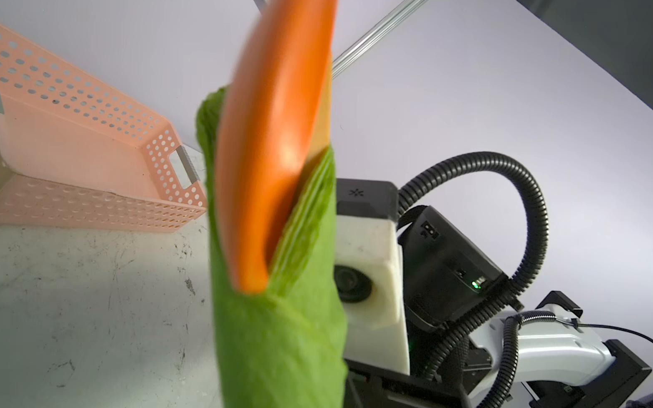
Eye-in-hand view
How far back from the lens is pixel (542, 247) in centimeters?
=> 15.6
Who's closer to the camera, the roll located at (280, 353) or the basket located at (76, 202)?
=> roll
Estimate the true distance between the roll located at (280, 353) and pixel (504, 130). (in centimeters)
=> 87.1
